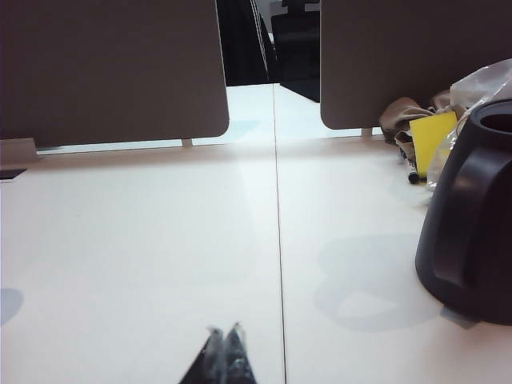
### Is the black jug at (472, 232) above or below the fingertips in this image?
Above.

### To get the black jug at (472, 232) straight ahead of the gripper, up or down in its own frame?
Down.

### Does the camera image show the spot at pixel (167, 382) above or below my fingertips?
Below.

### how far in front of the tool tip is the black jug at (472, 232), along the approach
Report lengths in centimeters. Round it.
16 centimetres.

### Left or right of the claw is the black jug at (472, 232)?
Right.

